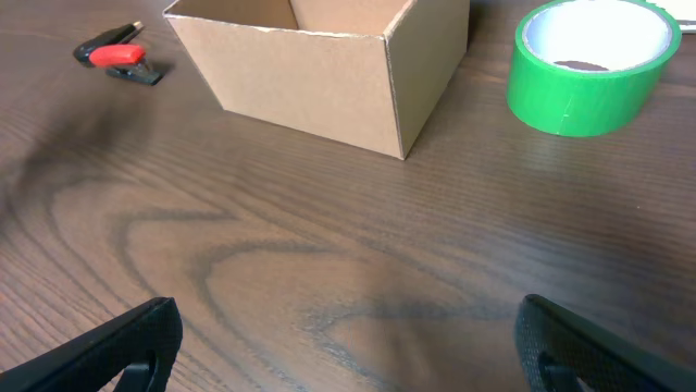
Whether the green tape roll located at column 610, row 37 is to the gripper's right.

Yes

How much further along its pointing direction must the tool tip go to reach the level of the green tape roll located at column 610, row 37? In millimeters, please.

202

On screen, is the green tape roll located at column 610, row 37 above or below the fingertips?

Above

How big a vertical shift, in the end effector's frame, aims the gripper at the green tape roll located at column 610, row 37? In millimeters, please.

up by 69

